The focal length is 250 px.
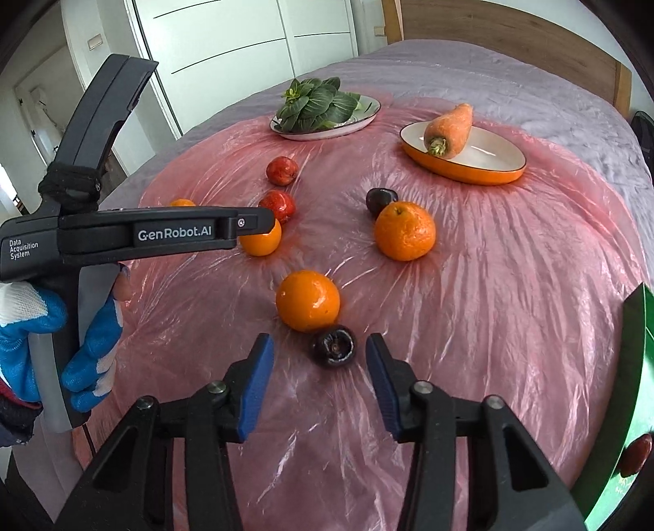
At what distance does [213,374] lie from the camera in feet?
0.483

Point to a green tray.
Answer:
[630,388]

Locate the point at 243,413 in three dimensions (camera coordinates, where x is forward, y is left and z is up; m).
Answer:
(0.067, 0.023, -0.043)

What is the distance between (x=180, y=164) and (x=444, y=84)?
0.639 m

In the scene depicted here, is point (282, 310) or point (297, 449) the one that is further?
point (282, 310)

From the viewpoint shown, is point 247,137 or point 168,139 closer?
point 247,137

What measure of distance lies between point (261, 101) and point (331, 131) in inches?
13.67

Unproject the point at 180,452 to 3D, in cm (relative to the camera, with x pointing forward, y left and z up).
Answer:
(11.6, 9.2, -11.8)

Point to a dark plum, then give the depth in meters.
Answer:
[334, 347], 0.135 meters

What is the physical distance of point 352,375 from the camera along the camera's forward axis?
0.435ft

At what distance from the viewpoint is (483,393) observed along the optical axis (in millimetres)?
104

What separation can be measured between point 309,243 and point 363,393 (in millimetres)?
124

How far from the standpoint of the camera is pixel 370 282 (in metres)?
0.170

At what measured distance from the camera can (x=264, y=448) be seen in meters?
0.114

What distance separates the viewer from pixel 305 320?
14.6 centimetres

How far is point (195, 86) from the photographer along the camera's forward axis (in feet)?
2.342

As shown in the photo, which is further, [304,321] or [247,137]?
[247,137]

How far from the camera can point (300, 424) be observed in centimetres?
12.1

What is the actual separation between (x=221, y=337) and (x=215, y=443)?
12.0 cm

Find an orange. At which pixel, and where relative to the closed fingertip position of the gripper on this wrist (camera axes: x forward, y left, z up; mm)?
[307, 300], offset (16, 8, 21)
